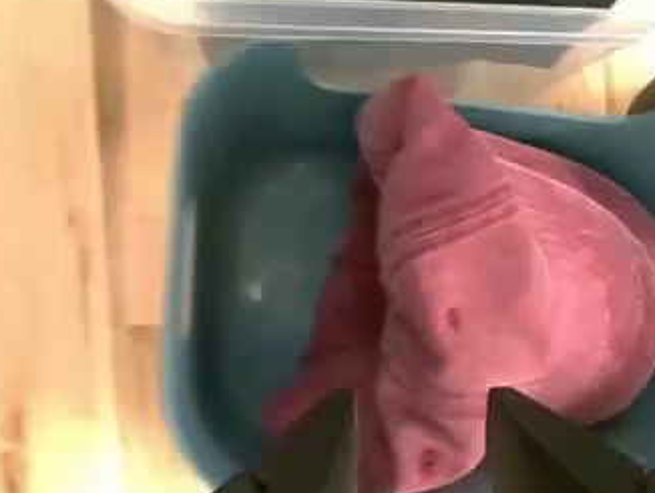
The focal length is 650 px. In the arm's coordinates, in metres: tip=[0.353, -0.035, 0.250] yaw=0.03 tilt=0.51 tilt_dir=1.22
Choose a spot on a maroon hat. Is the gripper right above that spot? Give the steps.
Maroon hat: at (519, 300)
Spot straight below the gripper: (294, 387)
Gap right in the picture ~ 0.076 m
Gap up in the picture ~ 0.036 m
Picture right, in the arm's axes = (cos(yaw), sin(yaw)) = (cos(0.03), sin(0.03)) = (1.000, 0.030)
Picture up, in the arm's axes = (-sin(yaw), cos(yaw)) = (-0.030, 1.000)
Move = gap right * picture right + gap up * picture up = 0.076 * (1.000, 0.030) + 0.036 * (-0.030, 1.000) = (0.075, 0.038) m
Goal = tip + move = (0.353, -0.035) + (0.075, 0.038) = (0.428, 0.003) m
Length of the move = sqrt(0.075**2 + 0.038**2) = 0.084 m
Lined up (within 0.02 m)? 0.084 >= 0.02, so no
